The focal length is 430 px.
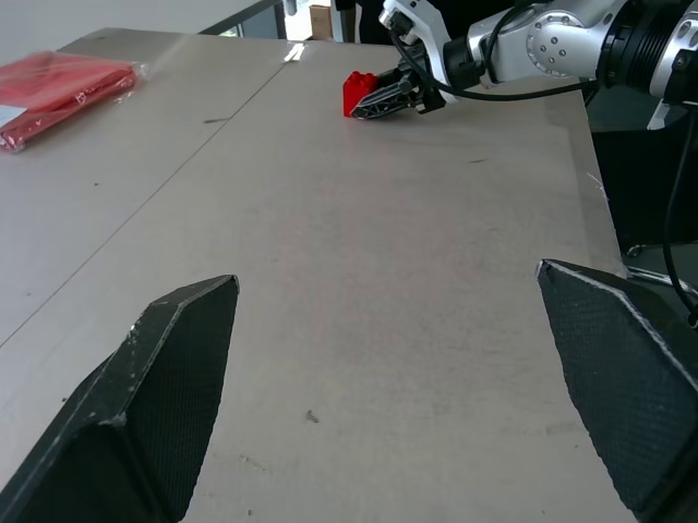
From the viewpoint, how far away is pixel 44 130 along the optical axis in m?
0.499

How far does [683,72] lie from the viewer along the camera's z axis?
291mm

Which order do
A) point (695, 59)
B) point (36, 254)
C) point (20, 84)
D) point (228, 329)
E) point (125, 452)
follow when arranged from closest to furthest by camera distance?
point (125, 452) < point (228, 329) < point (695, 59) < point (36, 254) < point (20, 84)

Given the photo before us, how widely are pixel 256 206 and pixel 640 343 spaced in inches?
13.31

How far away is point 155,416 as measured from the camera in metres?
0.064

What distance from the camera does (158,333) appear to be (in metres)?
0.069

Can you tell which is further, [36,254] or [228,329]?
[36,254]

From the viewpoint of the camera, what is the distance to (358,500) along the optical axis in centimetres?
20.3

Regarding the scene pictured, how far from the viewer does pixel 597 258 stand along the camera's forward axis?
310 mm

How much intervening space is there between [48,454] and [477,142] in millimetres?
440

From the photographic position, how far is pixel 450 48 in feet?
1.278

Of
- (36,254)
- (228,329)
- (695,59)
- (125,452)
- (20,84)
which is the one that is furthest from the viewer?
(20,84)

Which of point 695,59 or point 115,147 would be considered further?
point 115,147

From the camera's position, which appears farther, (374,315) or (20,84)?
(20,84)

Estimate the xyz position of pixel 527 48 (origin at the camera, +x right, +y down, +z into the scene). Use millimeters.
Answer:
(150, -182, 358)

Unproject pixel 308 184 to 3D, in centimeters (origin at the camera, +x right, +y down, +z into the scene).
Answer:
(-3.8, -7.2, 39.4)

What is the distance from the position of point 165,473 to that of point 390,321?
8.72 inches

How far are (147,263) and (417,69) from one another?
0.968 ft

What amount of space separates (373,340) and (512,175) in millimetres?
220

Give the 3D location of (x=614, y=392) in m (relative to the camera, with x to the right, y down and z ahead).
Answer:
(0.046, 0.022, 0.073)

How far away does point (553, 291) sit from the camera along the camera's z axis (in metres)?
0.094

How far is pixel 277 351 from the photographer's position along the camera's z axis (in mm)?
269

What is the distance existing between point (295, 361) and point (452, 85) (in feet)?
0.978
